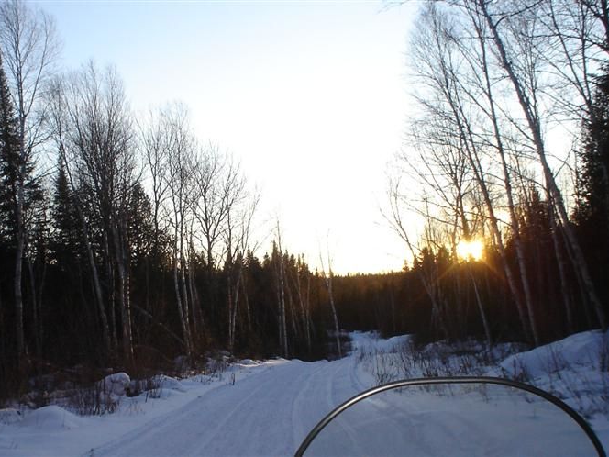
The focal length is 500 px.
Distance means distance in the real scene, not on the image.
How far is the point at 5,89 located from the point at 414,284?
139 feet

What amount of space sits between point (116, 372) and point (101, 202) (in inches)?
364

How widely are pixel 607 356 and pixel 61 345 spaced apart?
15635 mm

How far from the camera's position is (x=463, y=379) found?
2.11 meters

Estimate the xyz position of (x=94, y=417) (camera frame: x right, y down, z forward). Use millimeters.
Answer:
(-3826, 3424, 8992)

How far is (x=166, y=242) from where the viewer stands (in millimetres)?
31561

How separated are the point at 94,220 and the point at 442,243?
25915mm

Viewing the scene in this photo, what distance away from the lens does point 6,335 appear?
12.8 meters

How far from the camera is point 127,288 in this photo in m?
20.0

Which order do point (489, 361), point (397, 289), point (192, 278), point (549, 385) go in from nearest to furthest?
point (549, 385)
point (489, 361)
point (192, 278)
point (397, 289)

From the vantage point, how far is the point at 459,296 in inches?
1320

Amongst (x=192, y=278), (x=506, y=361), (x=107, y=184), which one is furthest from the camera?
(x=192, y=278)

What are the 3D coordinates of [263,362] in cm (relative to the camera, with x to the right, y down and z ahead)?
(-239, 778, 2925)

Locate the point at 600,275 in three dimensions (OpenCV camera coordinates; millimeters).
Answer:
(10093, 1616, 17628)

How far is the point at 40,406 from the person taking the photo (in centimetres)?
1021

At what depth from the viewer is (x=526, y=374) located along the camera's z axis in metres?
9.48

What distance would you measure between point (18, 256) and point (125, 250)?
19.0ft

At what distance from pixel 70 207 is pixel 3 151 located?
1231 cm

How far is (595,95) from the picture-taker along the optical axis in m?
13.8

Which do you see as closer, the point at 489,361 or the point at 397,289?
the point at 489,361

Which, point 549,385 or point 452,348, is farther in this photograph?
point 452,348

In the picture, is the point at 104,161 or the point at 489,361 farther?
the point at 104,161

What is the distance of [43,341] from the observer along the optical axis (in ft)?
67.3
